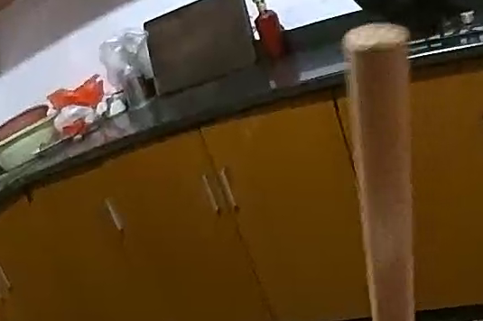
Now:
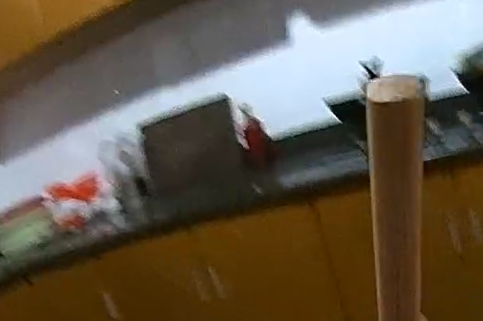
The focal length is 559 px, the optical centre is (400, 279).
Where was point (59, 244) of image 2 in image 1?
[60, 153]
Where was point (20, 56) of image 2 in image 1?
out of view
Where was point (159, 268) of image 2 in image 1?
[166, 174]
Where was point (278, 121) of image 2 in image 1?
[295, 13]
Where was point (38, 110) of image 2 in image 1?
[37, 16]
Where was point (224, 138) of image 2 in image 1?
[236, 32]
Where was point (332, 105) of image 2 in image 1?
out of view
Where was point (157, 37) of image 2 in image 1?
out of view
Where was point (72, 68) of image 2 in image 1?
out of view
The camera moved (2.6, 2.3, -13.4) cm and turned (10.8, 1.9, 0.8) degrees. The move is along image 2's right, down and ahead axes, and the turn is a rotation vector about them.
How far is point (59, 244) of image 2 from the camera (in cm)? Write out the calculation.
Same point in image 1: (60, 153)
Lens distortion: too large to triangulate
Estimated depth ≈ 174.8 cm
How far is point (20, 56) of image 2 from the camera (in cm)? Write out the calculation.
Same point in image 1: out of view, so can't triangulate
Estimated depth ≈ 160.2 cm
